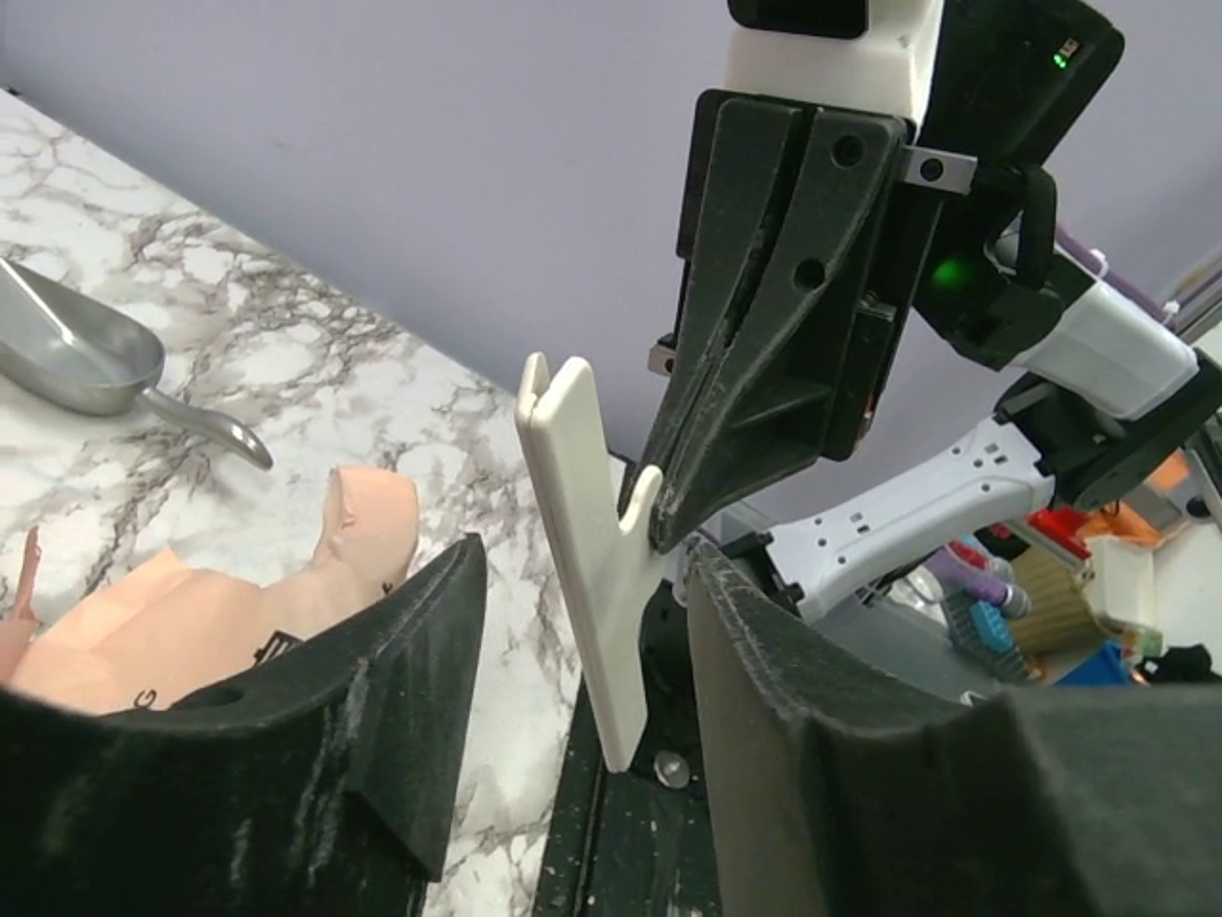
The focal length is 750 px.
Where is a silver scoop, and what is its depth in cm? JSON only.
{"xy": [73, 352], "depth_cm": 51.2}
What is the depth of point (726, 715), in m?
0.10
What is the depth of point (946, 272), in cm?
30.8
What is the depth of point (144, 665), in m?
0.25
